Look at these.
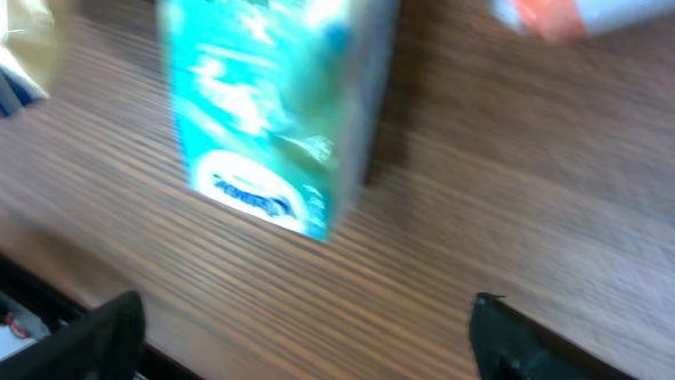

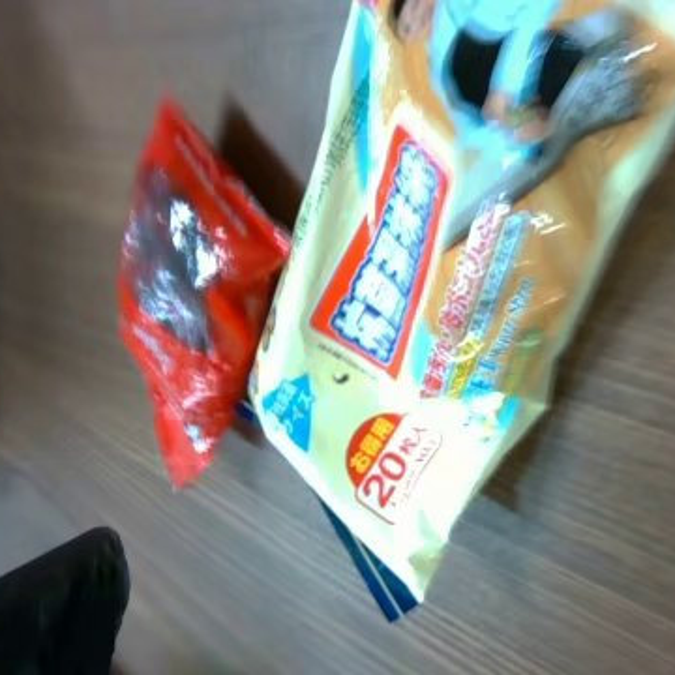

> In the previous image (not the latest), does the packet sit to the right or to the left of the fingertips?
Left
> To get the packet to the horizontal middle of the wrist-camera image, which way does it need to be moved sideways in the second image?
Left
